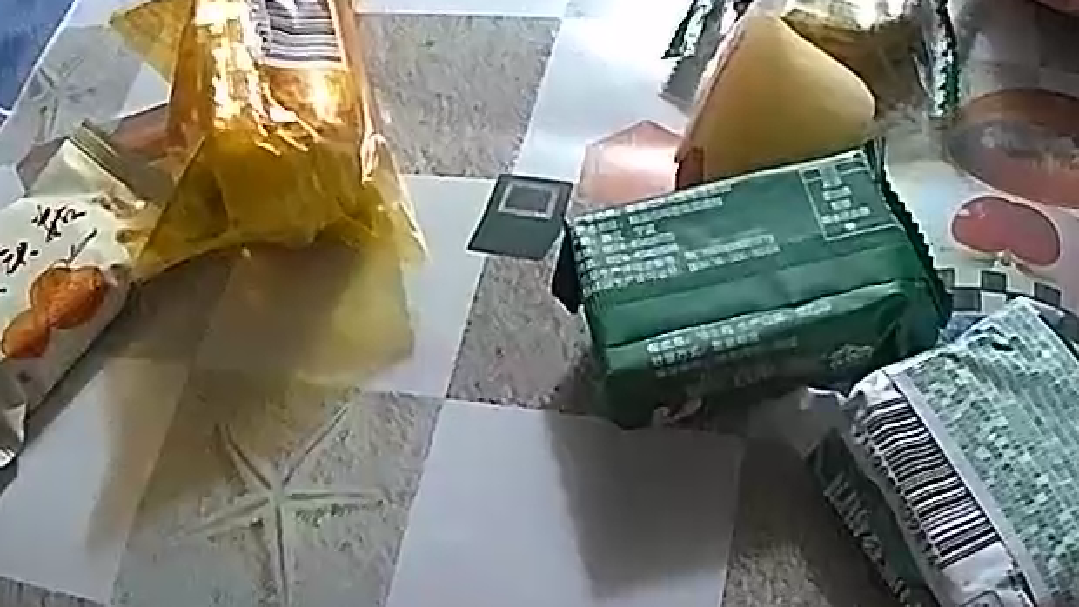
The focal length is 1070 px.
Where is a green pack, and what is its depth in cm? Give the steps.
Location: (750, 284)
Edge pixels: (588, 328), (923, 249)
Size in pixels = sqrt((923 - 588)^2 + (328 - 249)^2) = 344 px
Real size: about 7.0 cm
Depth = focal length * real size / size in pixels = 1070 * 7.0 / 344 = 21.8 cm
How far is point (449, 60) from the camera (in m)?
0.279
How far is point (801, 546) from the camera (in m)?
0.209
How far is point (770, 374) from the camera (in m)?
0.212
